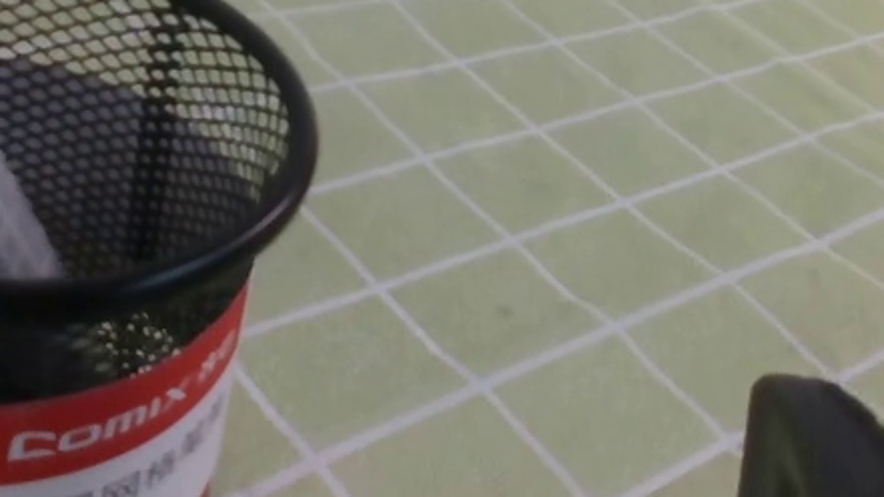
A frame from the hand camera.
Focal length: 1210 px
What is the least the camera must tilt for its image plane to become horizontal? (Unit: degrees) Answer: 52°
